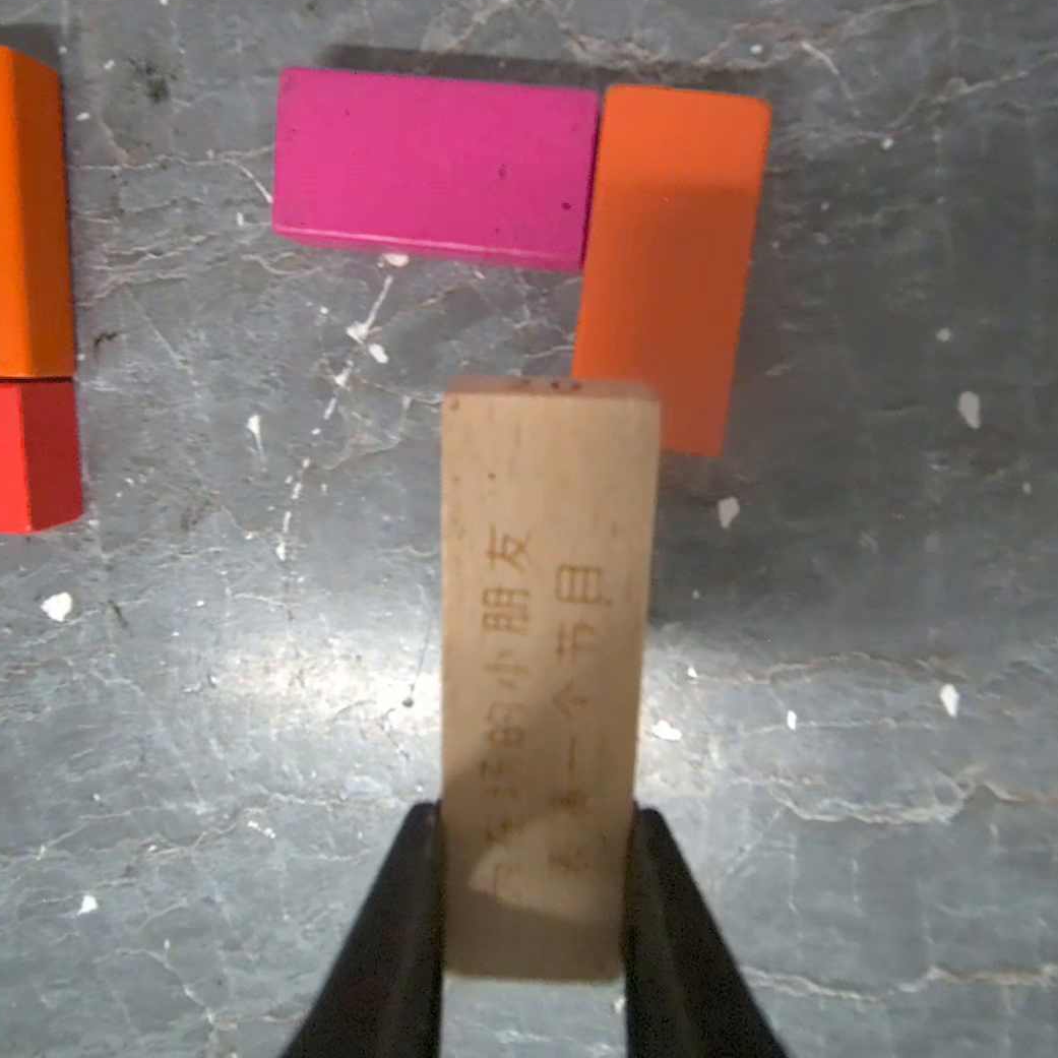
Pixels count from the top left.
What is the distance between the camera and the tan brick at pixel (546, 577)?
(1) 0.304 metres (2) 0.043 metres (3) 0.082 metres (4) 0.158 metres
(3)
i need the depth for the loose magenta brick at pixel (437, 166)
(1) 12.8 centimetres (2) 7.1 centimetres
(1)
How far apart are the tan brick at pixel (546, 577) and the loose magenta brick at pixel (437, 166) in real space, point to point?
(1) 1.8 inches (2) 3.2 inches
(2)
